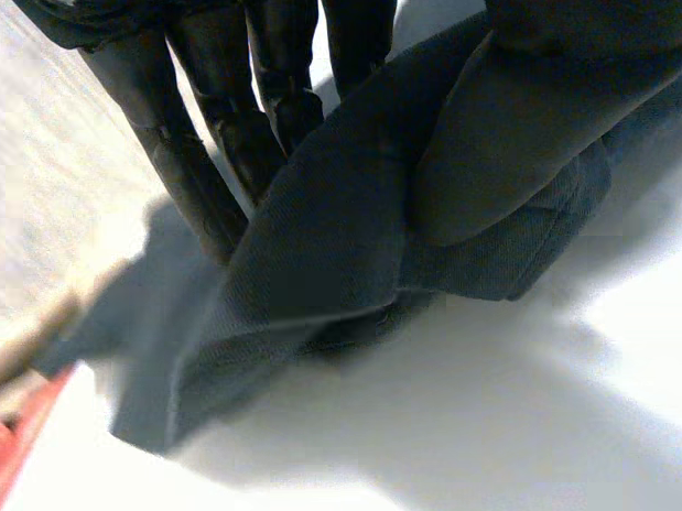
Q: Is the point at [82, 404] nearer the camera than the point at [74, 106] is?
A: Yes
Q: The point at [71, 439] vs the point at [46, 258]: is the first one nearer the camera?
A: Yes
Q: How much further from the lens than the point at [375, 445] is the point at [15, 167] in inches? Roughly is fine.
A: 16 inches
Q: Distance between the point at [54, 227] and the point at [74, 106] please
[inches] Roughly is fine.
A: 7 inches
